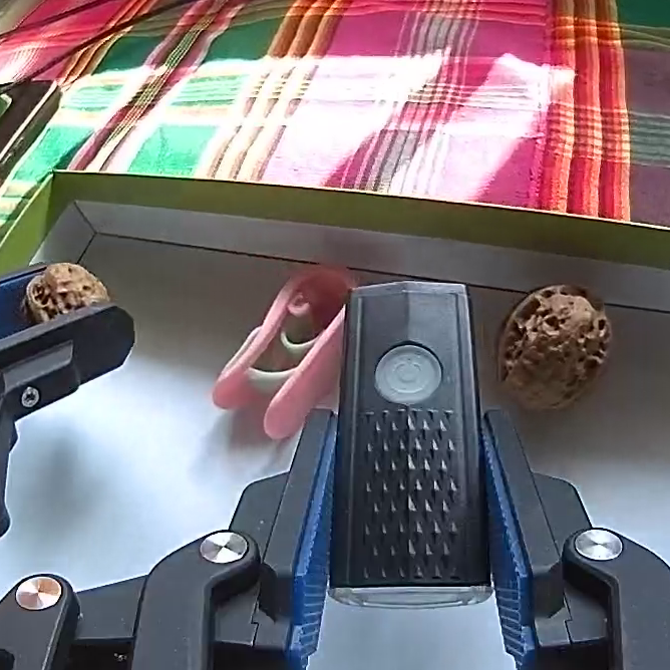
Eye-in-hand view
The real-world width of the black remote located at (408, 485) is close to 2.6 cm.
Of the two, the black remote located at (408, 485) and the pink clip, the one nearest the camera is the black remote.
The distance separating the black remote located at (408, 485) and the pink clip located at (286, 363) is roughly 6.6 cm.
